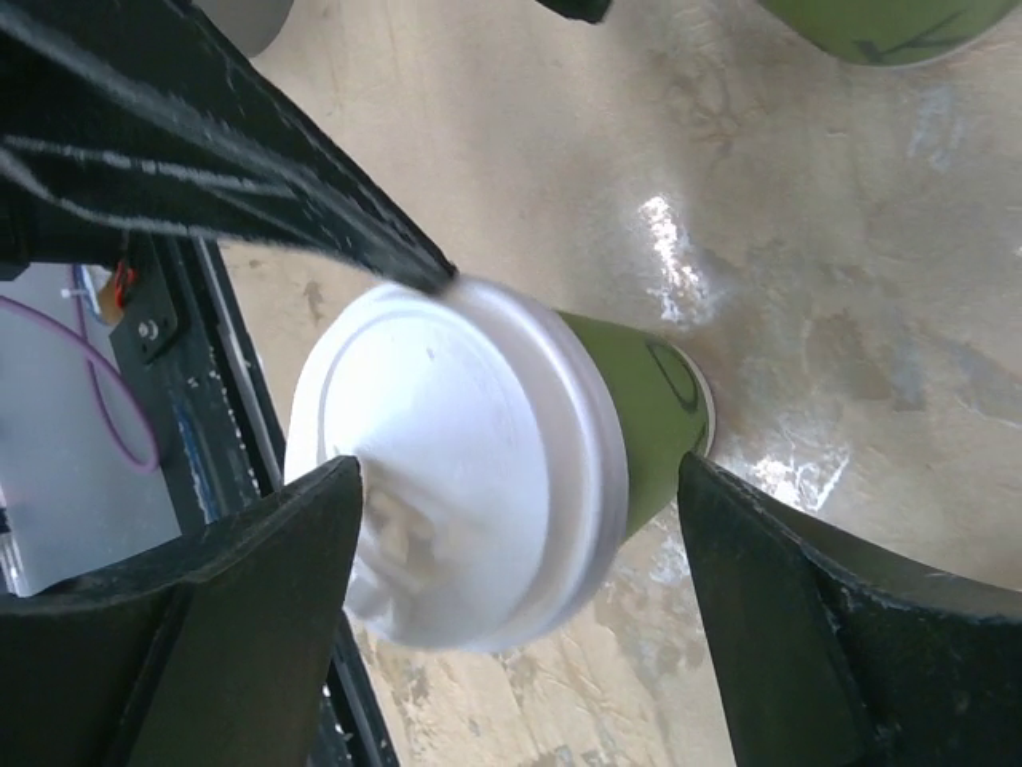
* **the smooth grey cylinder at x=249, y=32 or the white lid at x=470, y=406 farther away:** The smooth grey cylinder
